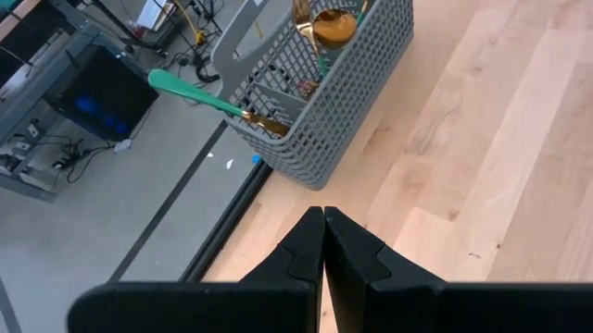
The photo places the surface at (291, 109) at a depth of 37cm.
The distance between the lens and the surface at (73, 141) is 238cm.
The surface at (135, 41) sits 246cm from the camera.
The surface at (523, 236) is at a depth of 30cm.
Depth-wise, the surface at (375, 95) exceeds the surface at (224, 88) by 11cm.
In camera coordinates, the surface at (339, 101) has a depth of 36cm.
